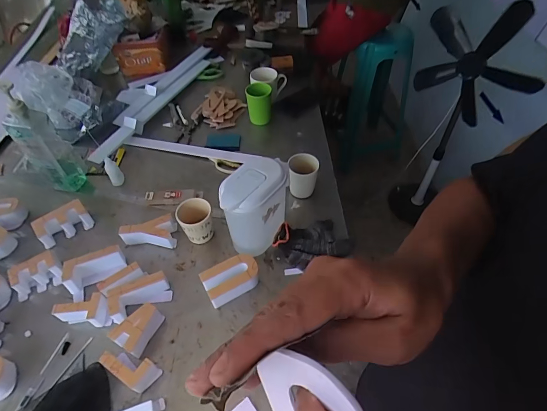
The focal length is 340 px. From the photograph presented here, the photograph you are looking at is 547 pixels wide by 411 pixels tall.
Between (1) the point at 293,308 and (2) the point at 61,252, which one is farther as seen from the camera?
(2) the point at 61,252

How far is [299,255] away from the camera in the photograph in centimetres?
73.0

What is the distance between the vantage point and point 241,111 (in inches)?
44.09

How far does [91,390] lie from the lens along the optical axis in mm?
561

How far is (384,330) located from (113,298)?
613mm

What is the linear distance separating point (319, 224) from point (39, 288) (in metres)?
0.620

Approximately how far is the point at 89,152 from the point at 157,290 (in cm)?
56.4

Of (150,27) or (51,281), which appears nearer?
(51,281)

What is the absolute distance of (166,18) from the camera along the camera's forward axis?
1589 mm

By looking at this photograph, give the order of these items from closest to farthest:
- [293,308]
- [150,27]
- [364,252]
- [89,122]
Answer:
[293,308] → [89,122] → [150,27] → [364,252]

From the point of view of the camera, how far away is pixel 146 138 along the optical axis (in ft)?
3.381

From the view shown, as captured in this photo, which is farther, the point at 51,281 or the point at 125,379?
the point at 51,281

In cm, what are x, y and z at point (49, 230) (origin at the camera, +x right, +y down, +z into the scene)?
(-51.6, 5.8, 77.4)

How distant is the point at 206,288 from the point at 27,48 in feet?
5.513

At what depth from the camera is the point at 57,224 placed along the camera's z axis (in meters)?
0.779

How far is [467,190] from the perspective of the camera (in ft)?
1.109

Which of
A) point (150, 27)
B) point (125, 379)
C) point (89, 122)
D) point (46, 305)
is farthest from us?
point (150, 27)

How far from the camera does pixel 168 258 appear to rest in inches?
29.88

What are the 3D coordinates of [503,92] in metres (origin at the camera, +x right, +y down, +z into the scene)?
(0.946, -0.464, 1.388)

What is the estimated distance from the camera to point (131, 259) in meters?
0.771

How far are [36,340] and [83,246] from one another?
0.218 metres

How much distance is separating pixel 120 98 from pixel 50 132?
0.445 meters

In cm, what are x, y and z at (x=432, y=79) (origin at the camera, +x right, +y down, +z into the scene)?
(57.3, -45.5, 121.6)
